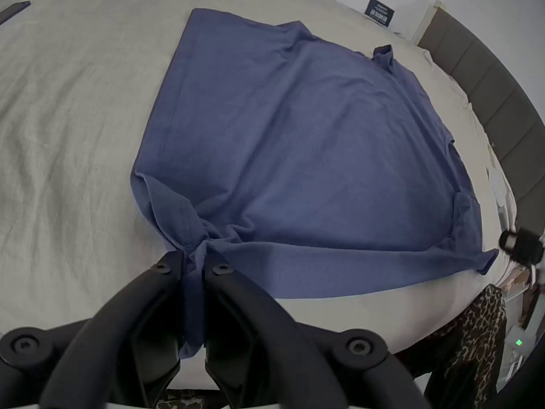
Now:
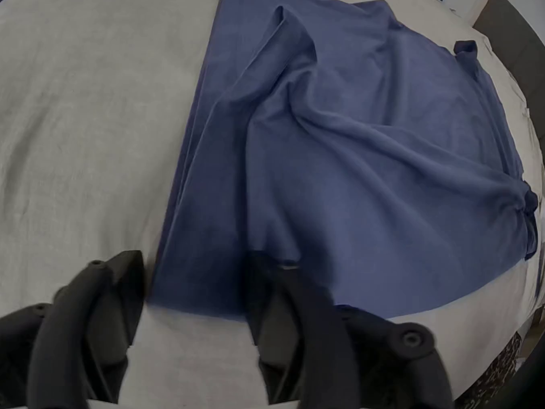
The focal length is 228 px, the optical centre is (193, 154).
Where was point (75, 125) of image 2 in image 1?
[105, 74]
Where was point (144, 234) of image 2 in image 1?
[144, 114]
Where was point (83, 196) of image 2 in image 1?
[111, 101]
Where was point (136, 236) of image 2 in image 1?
[139, 115]
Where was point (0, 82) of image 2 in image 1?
[45, 55]
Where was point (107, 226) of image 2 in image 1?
[124, 111]
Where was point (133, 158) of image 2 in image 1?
[138, 86]
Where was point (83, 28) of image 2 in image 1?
[103, 32]
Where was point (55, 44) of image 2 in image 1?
[86, 38]
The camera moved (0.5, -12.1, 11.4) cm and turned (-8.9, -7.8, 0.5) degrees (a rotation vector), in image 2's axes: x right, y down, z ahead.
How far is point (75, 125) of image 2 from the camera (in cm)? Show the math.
In image 1: (105, 74)
Lens distortion: too large to triangulate
Depth by eye ≈ 14.4 cm
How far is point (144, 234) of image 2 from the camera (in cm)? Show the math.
In image 1: (144, 114)
Lens distortion: small
Without the rotation = (144, 114) rotated by (8.9, 7.8, -0.5) degrees = (174, 78)
Shift in y = 78 - 234 = -156 px
Pixels from centre = 78 - 154 = -76 px
Depth = (focal length * move down - pixels from centre * move ahead) / shift = (228 * (-12.1) - (-76) * 11.4) / (-156) = (-2758.8 - (-866.4)) / (-156) = -1892.4 / (-156) = 12.1 cm
